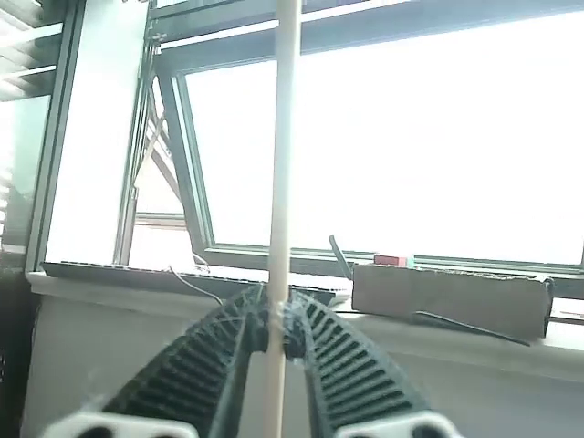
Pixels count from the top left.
Between the surface at [323, 65] and the surface at [248, 170], the distance is twenty-seven centimetres.
Between the surface at [521, 74] and the surface at [535, 155], the distance is fifteen centimetres.
The estimated depth of the surface at [98, 249] from the camera is seventy-five centimetres.
The estimated depth of the surface at [535, 155] from the camera is seventy-four centimetres.
